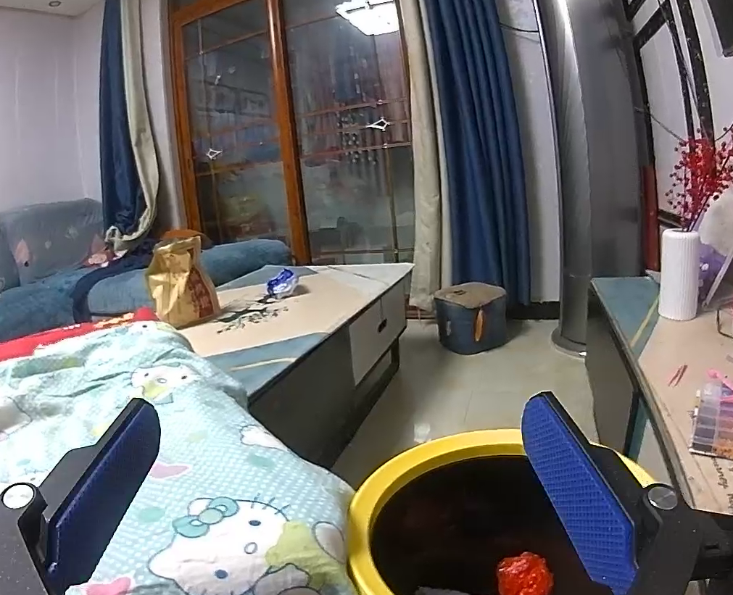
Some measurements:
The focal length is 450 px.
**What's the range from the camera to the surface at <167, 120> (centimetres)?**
264.0 centimetres

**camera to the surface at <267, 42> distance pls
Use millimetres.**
2410 millimetres

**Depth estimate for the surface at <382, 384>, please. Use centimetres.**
160.6 centimetres

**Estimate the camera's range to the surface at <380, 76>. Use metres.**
2.335 metres

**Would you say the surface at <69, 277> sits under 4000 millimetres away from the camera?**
yes

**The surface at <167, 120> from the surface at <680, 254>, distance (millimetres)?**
2950 millimetres

